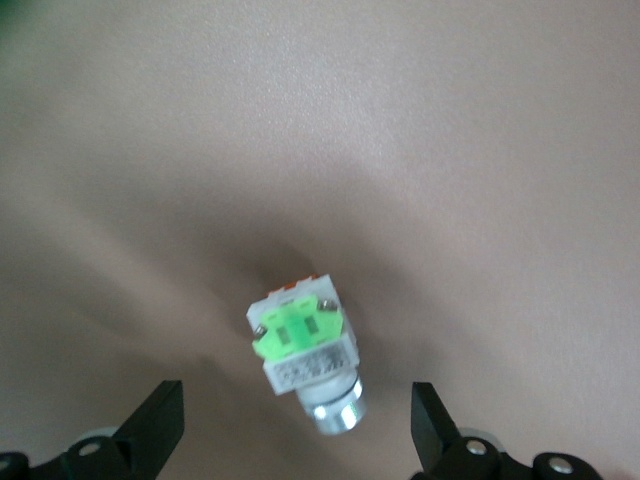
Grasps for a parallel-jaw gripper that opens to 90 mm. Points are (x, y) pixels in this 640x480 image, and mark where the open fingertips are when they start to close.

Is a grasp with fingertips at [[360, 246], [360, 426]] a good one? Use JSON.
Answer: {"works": false, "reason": "slips"}

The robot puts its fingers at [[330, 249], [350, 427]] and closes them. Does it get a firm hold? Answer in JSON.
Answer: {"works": true}

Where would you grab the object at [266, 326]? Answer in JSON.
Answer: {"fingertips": [[256, 373], [378, 328]]}

